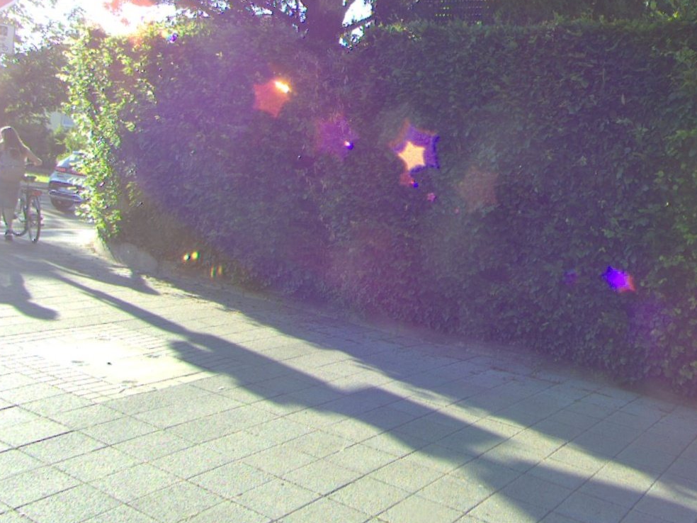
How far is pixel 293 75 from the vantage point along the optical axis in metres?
7.61

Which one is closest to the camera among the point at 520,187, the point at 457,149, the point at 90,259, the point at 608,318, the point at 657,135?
the point at 657,135

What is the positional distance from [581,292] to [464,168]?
1498 millimetres

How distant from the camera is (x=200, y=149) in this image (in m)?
8.14

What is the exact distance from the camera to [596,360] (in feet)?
18.0

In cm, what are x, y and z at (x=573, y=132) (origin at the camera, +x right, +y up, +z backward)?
(180, 100, -537)

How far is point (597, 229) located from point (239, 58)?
4.32 metres

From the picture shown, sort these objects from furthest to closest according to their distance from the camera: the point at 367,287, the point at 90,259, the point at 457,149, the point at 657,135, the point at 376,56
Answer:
1. the point at 90,259
2. the point at 367,287
3. the point at 376,56
4. the point at 457,149
5. the point at 657,135

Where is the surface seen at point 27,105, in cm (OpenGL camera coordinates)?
(-1410, 684, -3459)

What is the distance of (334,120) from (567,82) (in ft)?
8.01

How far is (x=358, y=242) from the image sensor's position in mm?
6957

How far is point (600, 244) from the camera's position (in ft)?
17.7

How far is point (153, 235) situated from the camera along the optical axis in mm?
9256

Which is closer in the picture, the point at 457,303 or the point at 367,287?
the point at 457,303

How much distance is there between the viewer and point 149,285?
28.0 ft

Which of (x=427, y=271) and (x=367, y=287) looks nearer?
(x=427, y=271)

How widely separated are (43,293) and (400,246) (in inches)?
146

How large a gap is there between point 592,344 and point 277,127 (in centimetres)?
391

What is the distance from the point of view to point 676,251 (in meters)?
4.95

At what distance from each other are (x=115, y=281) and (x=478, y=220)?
4.67 meters

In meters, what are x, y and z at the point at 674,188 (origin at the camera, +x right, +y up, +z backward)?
(2.48, 0.54, -4.99)

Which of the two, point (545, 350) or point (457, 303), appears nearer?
point (545, 350)

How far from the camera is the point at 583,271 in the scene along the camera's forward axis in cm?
543
